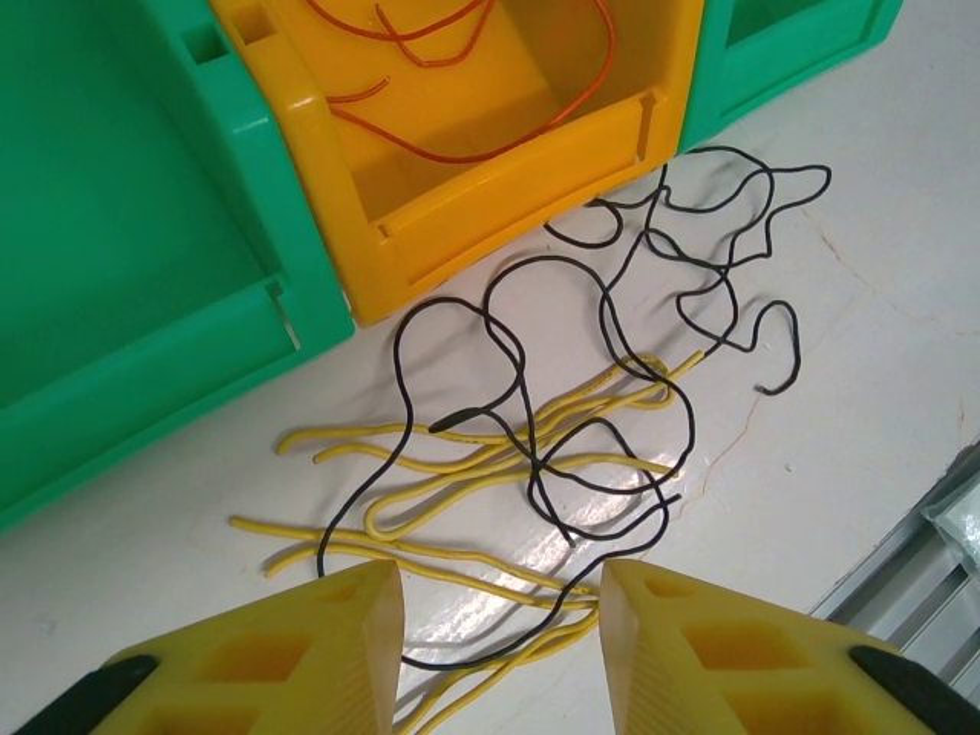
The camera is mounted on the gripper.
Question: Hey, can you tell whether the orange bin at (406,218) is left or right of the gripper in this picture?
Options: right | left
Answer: left

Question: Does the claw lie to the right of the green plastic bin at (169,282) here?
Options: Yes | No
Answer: Yes

